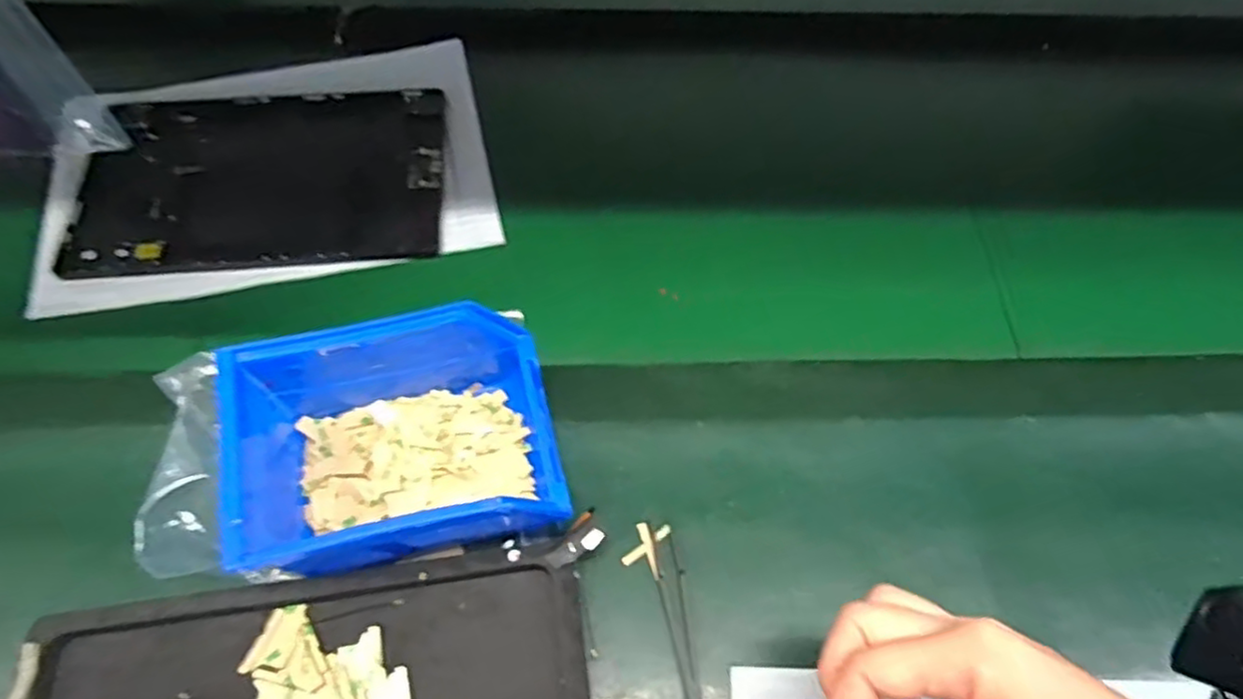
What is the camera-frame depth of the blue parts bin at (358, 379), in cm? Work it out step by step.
Edge pixels: (217, 476), (551, 413)
Actual size across the line of sight: about 16.6 cm
Size in the image = sqrt((551 - 217)^2 + (476 - 413)^2) = 340 px
Focal length: about 670 px
Distance = focal length * actual size / size in the image = 670 * 16.6 / 340 = 32.7 cm
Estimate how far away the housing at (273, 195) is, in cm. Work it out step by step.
Edge pixels: (77, 193), (444, 173)
Actual size across the line of sight: about 24.9 cm
Size in the image = sqrt((444 - 77)^2 + (193 - 173)^2) = 368 px
Distance = focal length * actual size / size in the image = 670 * 24.9 / 368 = 45.3 cm
